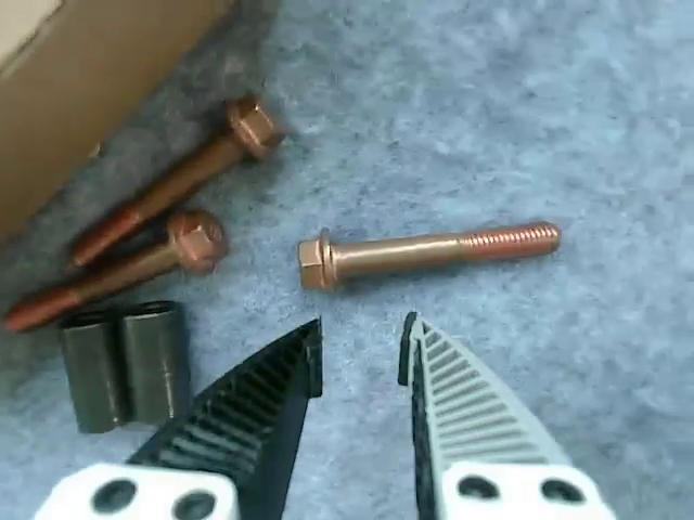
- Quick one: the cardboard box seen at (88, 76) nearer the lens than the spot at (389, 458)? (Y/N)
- Y
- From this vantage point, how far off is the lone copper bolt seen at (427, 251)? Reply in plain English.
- The camera sees the lone copper bolt seen at (427, 251) at a depth of 13.6 centimeters.
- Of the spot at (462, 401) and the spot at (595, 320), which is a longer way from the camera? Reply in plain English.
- Looking at the spot at (462, 401) and the spot at (595, 320), the one further back is the spot at (595, 320).
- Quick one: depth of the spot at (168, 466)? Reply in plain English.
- The camera sees the spot at (168, 466) at a depth of 8.1 centimeters.
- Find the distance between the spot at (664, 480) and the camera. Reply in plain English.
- The camera is separated from the spot at (664, 480) by 15.4 centimeters.
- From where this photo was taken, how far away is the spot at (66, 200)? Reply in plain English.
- From where the picture was taken, the spot at (66, 200) is about 14.8 centimeters away.
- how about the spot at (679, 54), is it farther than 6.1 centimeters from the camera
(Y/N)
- Y
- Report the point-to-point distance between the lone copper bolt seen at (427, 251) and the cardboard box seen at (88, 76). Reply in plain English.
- As the crow flies, the lone copper bolt seen at (427, 251) to the cardboard box seen at (88, 76) is 9.4 centimeters.
